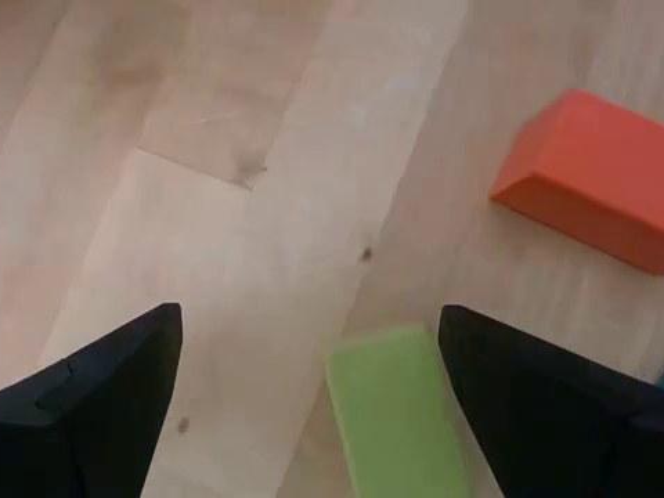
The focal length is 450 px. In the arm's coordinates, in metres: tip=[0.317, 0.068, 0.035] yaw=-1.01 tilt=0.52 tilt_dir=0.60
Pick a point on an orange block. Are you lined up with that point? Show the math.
Orange block: pixel (603, 174)
Spot straight below the gripper: (304, 331)
Gap right in the image ≈ 0.083 m
Gap up in the image ≈ 0.042 m
Image right, in the arm's axes = (cos(yaw), sin(yaw)) = (cos(-1.01), sin(-1.01)) = (0.532, -0.847)
Image up, in the arm's axes = (-sin(yaw), cos(yaw)) = (0.847, 0.532)
Move = gap right × image right + gap up × image up = 0.083 × (0.532, -0.847) + 0.042 × (0.847, 0.532) = (0.080, -0.048) m
Goal = tip + move = (0.317, 0.068) + (0.080, -0.048) = (0.397, 0.020) m
Length of the move = √(0.080² + (-0.048)²) = 0.093 m
Lined up (within 0.02 m)? 0.093 ≥ 0.02, so no
